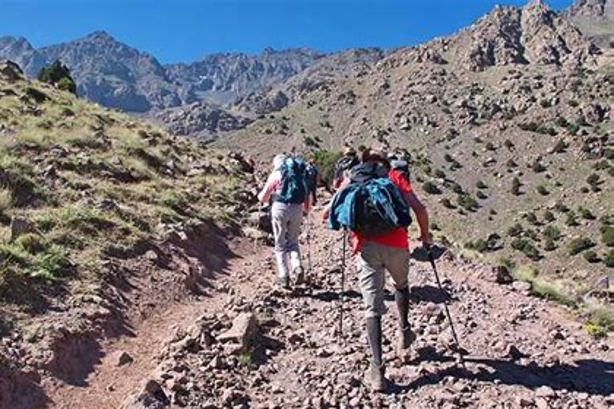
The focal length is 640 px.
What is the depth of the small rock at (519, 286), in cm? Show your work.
Endpoints: (510, 285), (531, 288)
Physical size ≈ 37.1 cm
Size in the image = √((531 − 510)² + (288 − 285)²) = 21 px
Distance = focal length × physical size / size in the image = 640 × 37.1 / 21 = 1130.7 cm
